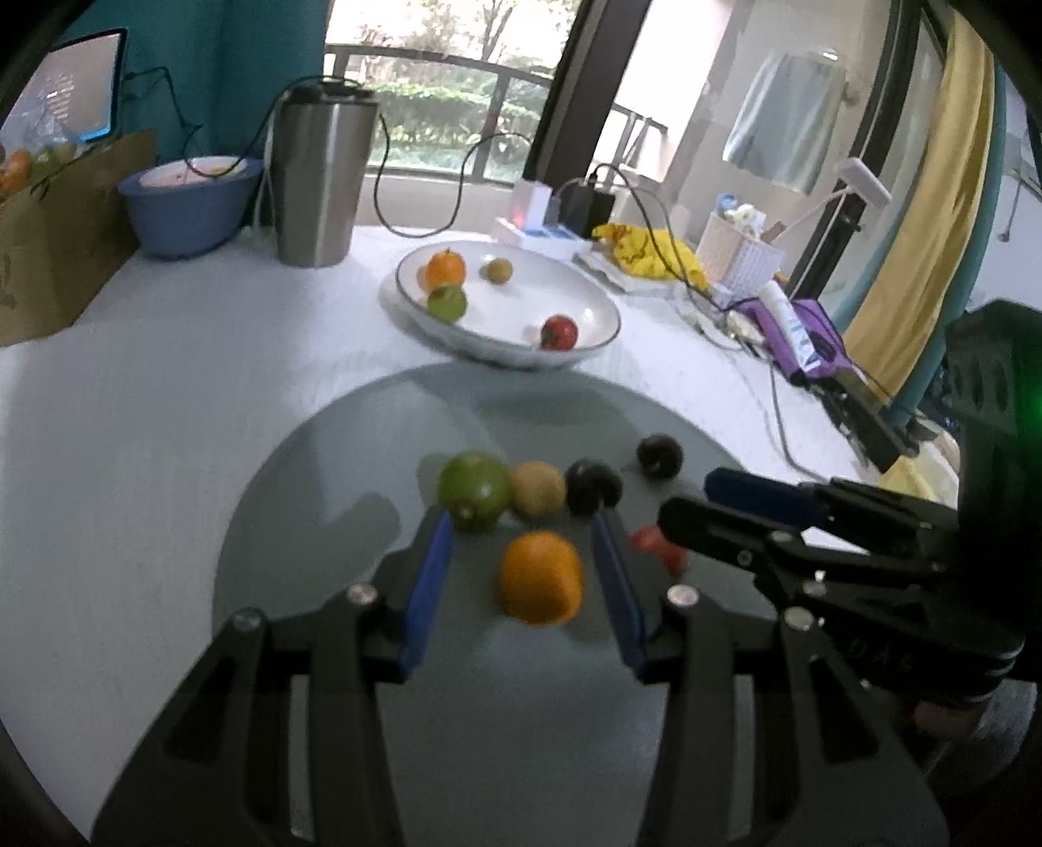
1. Give your best guess for how wide the green fruit near 474,487 is. Reply in plain English.
From the image, the width of the green fruit near 474,487 is estimated at 31 millimeters.
2. Can you estimate how far the steel flask near 320,176 is from the grey round mat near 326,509? Reply in plain English.
A string stretched from the grey round mat to the steel flask would measure 259 millimeters.
3. whats closer to the camera the green fruit near 474,487 or the white bowl
Reply in plain English.
Looking at the green fruit near 474,487 and the white bowl, what sits nearer the lens is the green fruit.
4. Need the farther of the steel flask and the tan fruit near 536,489 from the camera. Reply in plain English.
From the camera's viewpoint, the farther of the steel flask and the tan fruit near 536,489 is the steel flask.
